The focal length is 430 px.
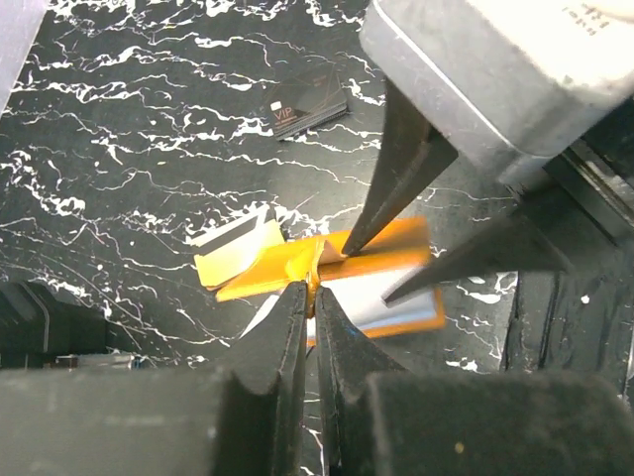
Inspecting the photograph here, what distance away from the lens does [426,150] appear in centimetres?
14.8

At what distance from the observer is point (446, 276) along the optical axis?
176 mm

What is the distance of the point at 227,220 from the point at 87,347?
0.20 metres

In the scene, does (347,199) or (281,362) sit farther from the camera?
(347,199)

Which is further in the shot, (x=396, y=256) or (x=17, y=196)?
(x=17, y=196)

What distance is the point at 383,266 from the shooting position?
0.642 feet

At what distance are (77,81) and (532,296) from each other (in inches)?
24.55

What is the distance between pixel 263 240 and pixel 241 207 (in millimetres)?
61

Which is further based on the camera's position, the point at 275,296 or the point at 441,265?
the point at 275,296

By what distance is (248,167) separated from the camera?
488 millimetres

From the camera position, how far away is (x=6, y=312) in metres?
0.35

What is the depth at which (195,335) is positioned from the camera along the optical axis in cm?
45.4

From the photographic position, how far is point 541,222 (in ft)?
0.45

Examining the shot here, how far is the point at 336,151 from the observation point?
466 millimetres

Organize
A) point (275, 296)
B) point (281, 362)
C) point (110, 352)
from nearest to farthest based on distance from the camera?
point (281, 362) → point (275, 296) → point (110, 352)

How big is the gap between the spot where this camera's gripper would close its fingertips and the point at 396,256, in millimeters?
66

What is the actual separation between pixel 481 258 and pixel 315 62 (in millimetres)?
407

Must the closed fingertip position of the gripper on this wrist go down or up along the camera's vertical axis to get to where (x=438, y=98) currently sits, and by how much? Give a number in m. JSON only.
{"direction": "up", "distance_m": 0.054}

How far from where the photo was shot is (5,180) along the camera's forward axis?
0.58 metres

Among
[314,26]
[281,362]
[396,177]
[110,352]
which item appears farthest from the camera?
[314,26]

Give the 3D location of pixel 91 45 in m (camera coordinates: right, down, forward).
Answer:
(-0.316, -0.270, 0.597)

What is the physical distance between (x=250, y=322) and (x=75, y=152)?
0.34m

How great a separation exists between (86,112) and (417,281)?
0.55 m

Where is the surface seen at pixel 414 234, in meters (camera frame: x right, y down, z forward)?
(0.050, -0.002, 0.218)

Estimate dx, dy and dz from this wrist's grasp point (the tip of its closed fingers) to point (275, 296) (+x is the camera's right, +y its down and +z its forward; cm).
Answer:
(-3.8, 3.8, 27.6)

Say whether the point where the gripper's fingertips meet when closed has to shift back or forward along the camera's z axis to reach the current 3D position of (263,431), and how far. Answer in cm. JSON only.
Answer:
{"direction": "back", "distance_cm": 10.0}

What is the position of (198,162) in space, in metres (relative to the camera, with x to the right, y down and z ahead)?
(-0.140, -0.089, 0.506)
